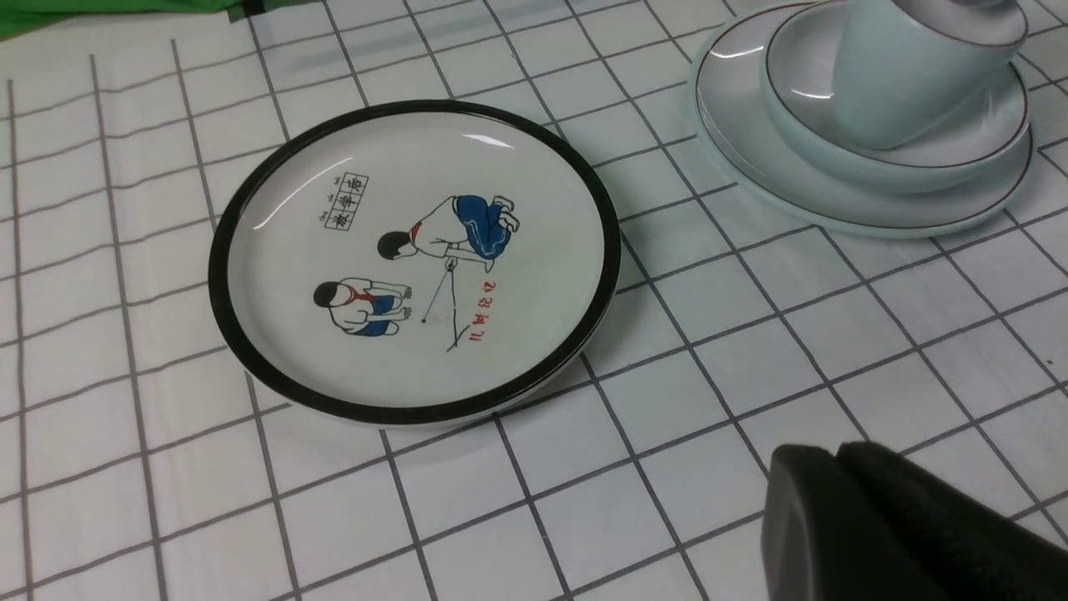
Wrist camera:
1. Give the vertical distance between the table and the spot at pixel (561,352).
22mm
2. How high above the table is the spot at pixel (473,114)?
21mm
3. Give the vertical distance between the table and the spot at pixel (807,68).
36mm
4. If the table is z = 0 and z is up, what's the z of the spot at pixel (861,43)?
83mm
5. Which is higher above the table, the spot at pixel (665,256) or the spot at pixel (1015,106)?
the spot at pixel (1015,106)
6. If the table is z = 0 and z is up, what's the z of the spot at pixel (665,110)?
0mm
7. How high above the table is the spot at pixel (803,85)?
34mm
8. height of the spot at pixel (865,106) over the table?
54mm
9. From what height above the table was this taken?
298mm
